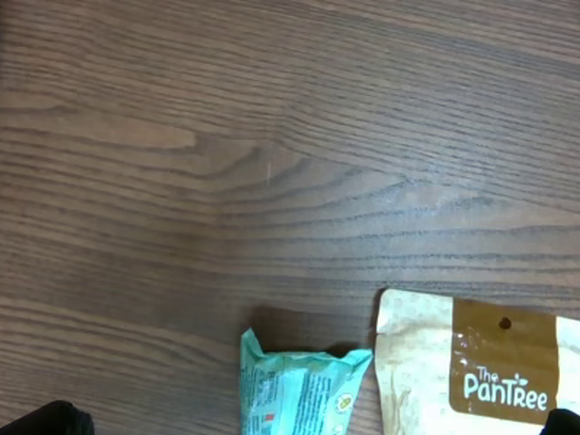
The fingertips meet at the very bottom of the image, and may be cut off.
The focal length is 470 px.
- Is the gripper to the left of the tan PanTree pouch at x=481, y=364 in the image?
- Yes
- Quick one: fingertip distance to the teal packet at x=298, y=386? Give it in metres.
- I estimate 0.175 metres.
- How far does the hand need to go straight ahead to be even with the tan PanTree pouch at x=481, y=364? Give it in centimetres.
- 14.9 centimetres forward.
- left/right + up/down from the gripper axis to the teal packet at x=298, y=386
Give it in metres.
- Move 0.007 metres left and 0.107 metres down.
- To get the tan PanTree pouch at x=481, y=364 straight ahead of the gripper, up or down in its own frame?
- You'd move down.
